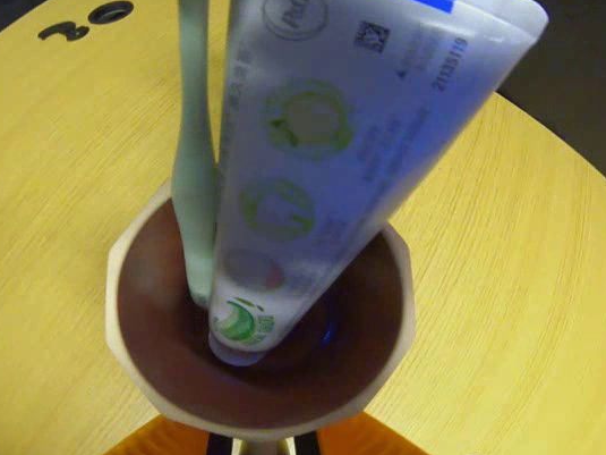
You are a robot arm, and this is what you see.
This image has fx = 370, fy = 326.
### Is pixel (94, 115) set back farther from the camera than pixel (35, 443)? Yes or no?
yes

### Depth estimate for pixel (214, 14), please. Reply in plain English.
It's 0.451 metres away.

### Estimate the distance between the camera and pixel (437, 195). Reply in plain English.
It's roughly 0.410 metres from the lens.

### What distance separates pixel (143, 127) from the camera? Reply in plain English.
0.379 metres, roughly.

